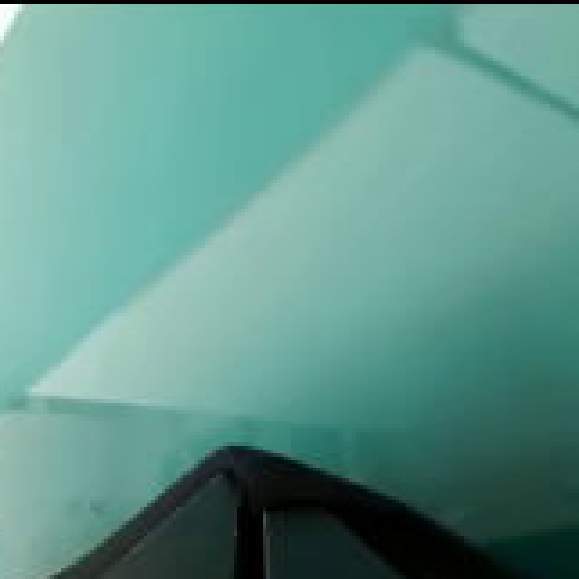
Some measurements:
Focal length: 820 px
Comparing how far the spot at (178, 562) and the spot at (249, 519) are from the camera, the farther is the spot at (249, 519).
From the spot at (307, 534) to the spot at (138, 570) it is 2.8 cm.
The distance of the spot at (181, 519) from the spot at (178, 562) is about 1.8 cm.
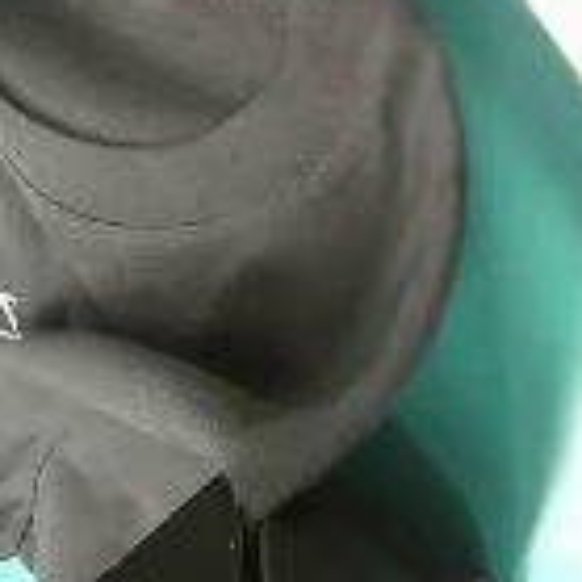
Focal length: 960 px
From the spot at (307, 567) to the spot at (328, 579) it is 0.5 cm.
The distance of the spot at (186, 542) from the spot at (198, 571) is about 0.9 cm.
